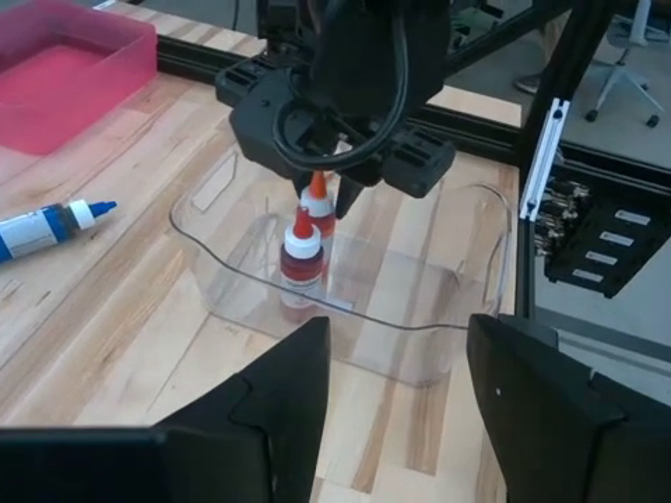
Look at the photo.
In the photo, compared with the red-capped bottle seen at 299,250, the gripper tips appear lower.
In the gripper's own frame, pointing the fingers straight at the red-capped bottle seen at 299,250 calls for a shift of 2.3 inches to the left and 2.3 inches down.
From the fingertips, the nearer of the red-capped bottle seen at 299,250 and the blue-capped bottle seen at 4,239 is the red-capped bottle.
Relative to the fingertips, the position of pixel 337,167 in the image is higher.
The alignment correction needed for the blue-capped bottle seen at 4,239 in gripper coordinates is 12.8 inches to the left and 2.5 inches down.
